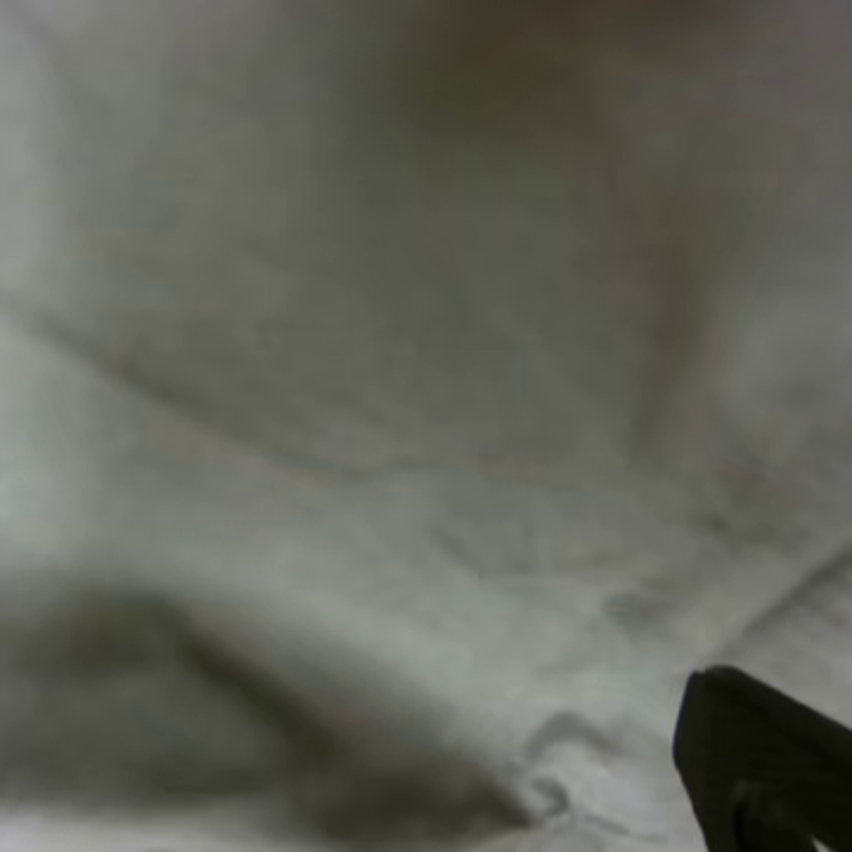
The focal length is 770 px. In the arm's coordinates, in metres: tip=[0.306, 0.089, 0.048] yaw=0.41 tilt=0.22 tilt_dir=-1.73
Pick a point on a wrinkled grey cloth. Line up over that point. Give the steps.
Wrinkled grey cloth: pixel (334, 377)
Where the gripper would land: (359, 431)
Error right in the image ≈ -0.005 m
Error up in the image ≈ 0.012 m
Image right, in the arm's axes = (cos(yaw), sin(yaw)) = (cos(0.41), sin(0.41)) = (0.917, 0.399)
Image up, in the arm's axes = (-sin(yaw), cos(yaw)) = (-0.399, 0.917)
Move = error right × image right + error up × image up = -0.005 × (0.917, 0.399) + 0.012 × (-0.399, 0.917) = (-0.009, 0.009) m
Goal = tip + move = (0.306, 0.089) + (-0.009, 0.009) = (0.297, 0.098) m
Distance to move = √((-0.009)² + 0.009²) = 0.013 m
Lined up already (within 0.02 m)? 0.013 < 0.02, so yes
